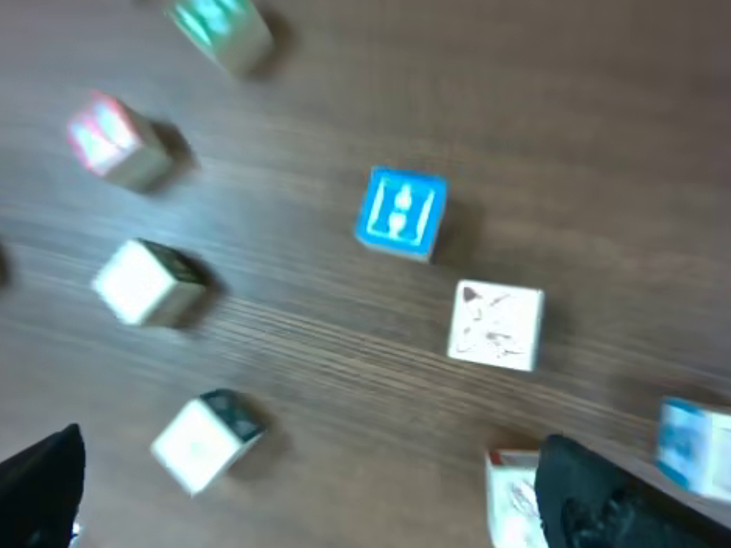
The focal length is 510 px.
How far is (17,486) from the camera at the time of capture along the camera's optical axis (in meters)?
0.069

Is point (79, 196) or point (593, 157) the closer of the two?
point (593, 157)

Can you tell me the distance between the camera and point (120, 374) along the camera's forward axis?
0.247 metres

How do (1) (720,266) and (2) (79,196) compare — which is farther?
(2) (79,196)

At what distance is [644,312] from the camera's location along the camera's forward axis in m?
0.217

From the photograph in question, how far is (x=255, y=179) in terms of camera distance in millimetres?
246

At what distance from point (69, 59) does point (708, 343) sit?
0.342 m

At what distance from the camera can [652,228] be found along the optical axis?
0.718 feet

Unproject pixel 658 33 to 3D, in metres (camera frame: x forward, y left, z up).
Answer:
(0.225, -0.123, 0.101)

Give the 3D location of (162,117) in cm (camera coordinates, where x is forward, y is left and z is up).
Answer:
(25.6, 10.8, 8.3)

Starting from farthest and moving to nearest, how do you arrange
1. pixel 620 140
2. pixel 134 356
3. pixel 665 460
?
pixel 134 356
pixel 620 140
pixel 665 460

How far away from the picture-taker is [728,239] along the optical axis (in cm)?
21.5

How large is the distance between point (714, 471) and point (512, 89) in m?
0.165

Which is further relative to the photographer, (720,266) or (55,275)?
(55,275)

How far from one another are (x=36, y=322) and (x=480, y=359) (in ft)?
0.760

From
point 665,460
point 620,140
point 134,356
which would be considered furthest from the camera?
point 134,356

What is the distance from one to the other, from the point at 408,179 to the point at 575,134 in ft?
0.258

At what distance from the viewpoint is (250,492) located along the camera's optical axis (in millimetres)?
233

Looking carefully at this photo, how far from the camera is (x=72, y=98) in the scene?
10.47 inches

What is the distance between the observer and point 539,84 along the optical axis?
0.230m

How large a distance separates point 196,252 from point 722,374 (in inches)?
9.15

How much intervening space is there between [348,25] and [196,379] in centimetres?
18.9

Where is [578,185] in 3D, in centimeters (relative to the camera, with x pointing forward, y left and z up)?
(22.4, -8.9, 3.8)
